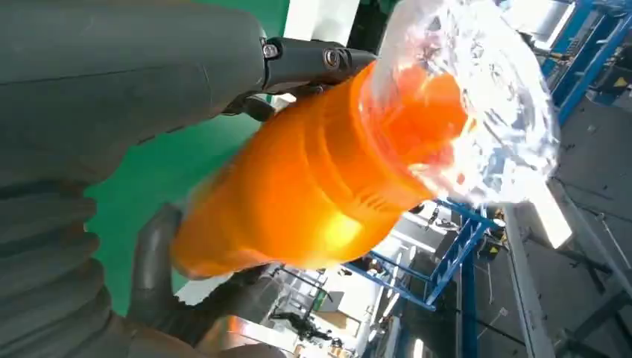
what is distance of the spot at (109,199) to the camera Roughly 18 inches from the viewpoint.
